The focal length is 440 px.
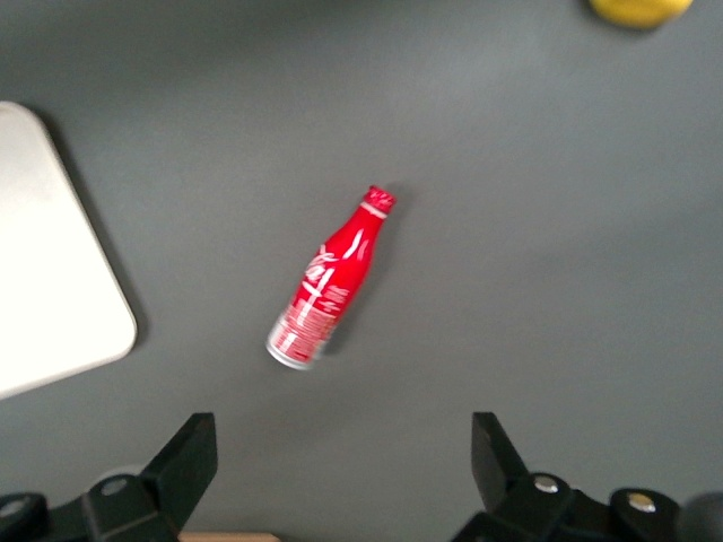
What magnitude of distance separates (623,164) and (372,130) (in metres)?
0.24

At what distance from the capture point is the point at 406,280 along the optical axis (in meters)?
0.43

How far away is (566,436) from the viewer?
0.47m

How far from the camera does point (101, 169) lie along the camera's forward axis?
0.42 metres

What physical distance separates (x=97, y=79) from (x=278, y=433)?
392 mm

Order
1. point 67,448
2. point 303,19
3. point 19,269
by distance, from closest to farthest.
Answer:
1. point 303,19
2. point 19,269
3. point 67,448

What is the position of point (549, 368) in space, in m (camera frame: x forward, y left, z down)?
(0.452, -0.191, 0.101)

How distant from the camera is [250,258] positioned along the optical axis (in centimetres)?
43.2

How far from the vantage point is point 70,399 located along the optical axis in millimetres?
464

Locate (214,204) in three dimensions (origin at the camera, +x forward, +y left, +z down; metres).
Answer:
(0.422, 0.148, -0.065)

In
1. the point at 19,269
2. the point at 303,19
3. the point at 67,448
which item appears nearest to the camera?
the point at 303,19

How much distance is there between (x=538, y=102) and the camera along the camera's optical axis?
0.40 meters

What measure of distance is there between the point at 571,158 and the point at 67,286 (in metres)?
0.51

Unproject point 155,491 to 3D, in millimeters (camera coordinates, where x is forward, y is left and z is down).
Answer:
(104, 51, 53)

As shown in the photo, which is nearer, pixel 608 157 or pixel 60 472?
pixel 608 157

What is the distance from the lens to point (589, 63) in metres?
0.39

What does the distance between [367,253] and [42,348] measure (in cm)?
36.0

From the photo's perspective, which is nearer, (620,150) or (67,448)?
(620,150)

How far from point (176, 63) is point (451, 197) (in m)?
0.28

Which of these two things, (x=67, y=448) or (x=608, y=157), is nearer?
(x=608, y=157)

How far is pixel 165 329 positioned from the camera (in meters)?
0.45

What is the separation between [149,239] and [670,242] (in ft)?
1.69

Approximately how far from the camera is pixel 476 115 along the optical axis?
402mm
